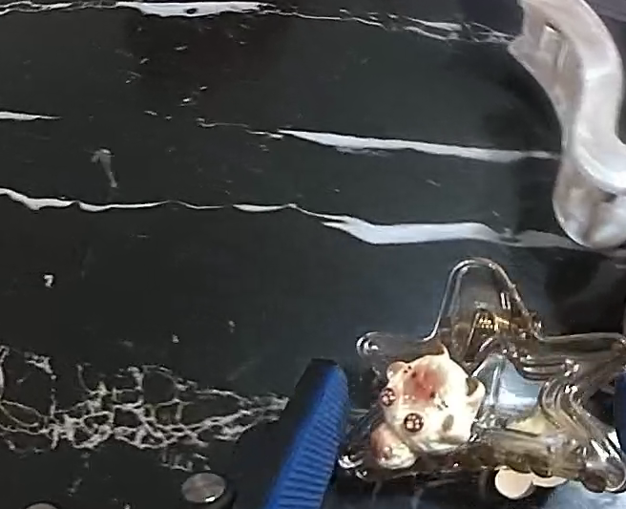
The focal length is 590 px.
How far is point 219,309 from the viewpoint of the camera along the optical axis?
0.15m

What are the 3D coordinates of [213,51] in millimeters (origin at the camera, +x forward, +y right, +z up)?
(191, -37, 68)

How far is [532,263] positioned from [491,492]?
63 millimetres

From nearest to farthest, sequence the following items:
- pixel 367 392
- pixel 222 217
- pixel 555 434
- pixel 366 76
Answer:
pixel 555 434, pixel 367 392, pixel 222 217, pixel 366 76

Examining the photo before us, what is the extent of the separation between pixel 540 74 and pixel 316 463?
13.8 cm

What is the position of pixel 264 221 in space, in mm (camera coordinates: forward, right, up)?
(161, -13, 9)

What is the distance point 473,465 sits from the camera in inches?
3.91

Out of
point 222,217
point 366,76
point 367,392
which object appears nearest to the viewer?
point 367,392

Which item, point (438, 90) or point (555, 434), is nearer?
point (555, 434)

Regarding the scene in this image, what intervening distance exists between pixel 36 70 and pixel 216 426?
144mm

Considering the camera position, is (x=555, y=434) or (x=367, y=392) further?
(x=367, y=392)

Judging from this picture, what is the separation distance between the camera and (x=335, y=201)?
0.533 ft

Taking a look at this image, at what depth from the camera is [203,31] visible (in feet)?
0.64

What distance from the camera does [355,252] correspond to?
155mm

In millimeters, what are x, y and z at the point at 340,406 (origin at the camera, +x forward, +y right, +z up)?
(117, 5, -31)

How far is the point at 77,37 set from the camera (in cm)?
19.9

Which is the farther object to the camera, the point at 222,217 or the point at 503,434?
the point at 222,217

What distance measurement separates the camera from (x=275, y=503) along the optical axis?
82 mm

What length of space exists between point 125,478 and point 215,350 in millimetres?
40

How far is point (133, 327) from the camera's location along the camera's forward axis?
0.489ft

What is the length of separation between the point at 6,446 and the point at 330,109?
0.448 feet

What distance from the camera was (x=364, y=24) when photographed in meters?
0.19

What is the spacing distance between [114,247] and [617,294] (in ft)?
0.46
